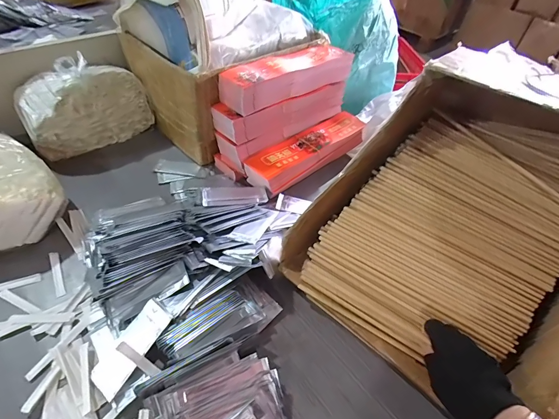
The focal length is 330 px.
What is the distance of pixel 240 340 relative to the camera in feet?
1.44

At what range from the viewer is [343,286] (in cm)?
51.5

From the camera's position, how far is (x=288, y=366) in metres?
0.46

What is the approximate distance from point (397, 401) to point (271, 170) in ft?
1.47

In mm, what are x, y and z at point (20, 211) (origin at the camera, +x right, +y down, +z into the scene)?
(-412, 3, 518)

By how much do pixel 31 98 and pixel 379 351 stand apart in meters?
0.80

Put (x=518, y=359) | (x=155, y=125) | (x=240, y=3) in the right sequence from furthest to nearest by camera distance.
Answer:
(x=155, y=125) > (x=240, y=3) > (x=518, y=359)

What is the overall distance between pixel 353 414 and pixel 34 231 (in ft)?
1.89

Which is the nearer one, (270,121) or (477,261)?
(477,261)

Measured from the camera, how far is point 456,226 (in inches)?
20.08

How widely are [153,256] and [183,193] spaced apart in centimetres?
24.0

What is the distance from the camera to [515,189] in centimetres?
53.4

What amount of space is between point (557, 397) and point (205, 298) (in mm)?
432

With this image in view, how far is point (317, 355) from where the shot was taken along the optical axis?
0.48 meters

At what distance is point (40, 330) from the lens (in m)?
0.47

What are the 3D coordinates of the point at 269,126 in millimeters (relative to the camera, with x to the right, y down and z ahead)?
(-22, -180, 709)

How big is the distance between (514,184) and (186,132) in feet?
2.08

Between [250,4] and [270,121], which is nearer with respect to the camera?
[270,121]

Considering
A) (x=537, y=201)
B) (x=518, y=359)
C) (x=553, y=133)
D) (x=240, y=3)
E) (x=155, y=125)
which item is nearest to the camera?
(x=518, y=359)

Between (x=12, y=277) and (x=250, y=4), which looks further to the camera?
(x=250, y=4)

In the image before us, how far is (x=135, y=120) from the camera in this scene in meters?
0.79

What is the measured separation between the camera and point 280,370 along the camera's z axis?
0.46m

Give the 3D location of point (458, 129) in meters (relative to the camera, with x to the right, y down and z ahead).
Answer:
(0.338, -0.151, 0.613)
